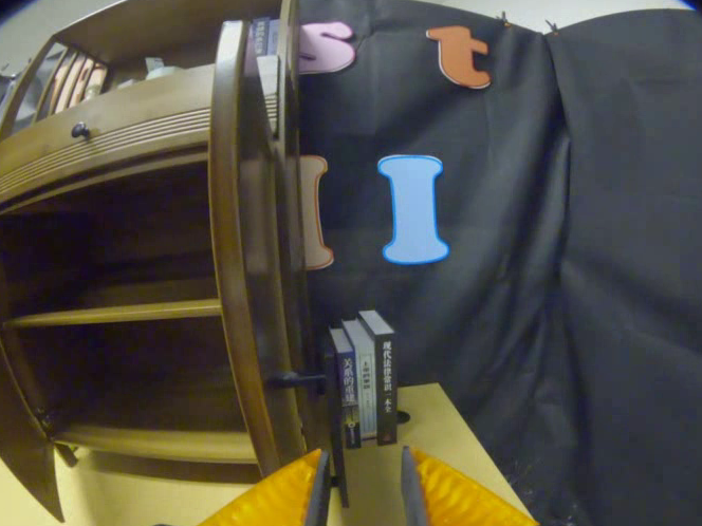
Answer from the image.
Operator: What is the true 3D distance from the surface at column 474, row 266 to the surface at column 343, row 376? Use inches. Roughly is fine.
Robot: Somewhere around 18in.
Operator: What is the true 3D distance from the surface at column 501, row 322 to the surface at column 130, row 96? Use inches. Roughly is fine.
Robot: Somewhere around 39in.
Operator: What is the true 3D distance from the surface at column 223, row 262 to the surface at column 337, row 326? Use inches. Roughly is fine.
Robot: Somewhere around 28in.
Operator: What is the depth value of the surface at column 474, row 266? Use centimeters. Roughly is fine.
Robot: The surface at column 474, row 266 sits about 82cm away.
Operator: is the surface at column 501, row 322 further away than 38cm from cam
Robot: yes
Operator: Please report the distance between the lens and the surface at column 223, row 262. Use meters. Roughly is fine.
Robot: It's roughly 0.13m from the lens.
